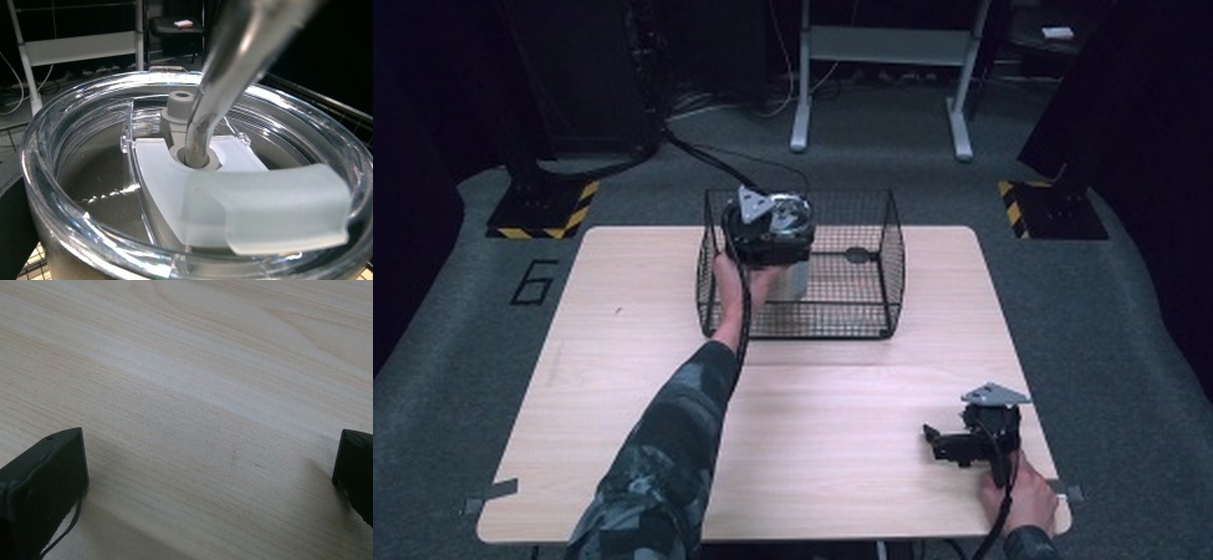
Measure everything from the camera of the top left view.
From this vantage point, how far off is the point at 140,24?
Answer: Roughly 171 centimeters.
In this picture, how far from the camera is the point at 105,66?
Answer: The depth is 196 centimeters.
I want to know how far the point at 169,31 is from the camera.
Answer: Roughly 179 centimeters.
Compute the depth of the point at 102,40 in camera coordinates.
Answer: I'd estimate 168 centimeters.
